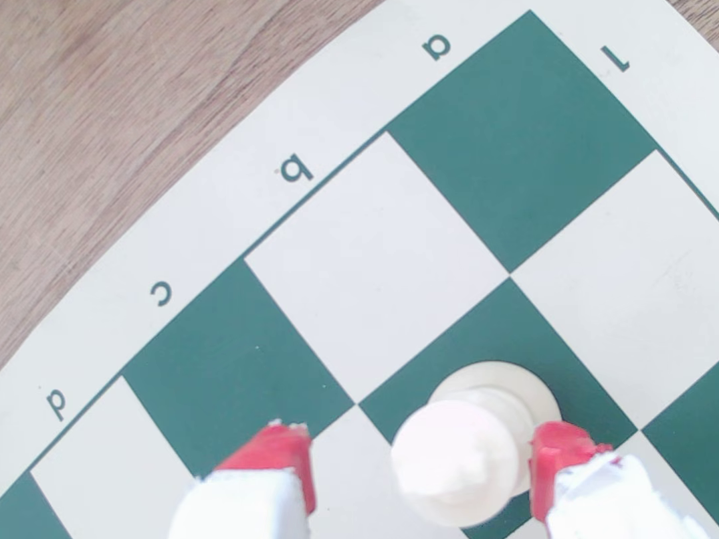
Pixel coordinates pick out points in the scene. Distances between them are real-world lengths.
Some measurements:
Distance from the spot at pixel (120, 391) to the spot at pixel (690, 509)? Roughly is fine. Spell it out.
one hundred eighteen millimetres
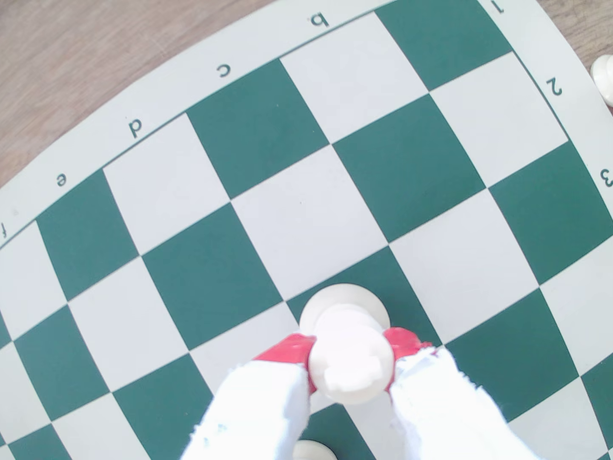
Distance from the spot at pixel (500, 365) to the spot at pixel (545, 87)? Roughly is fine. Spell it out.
ninety-eight millimetres
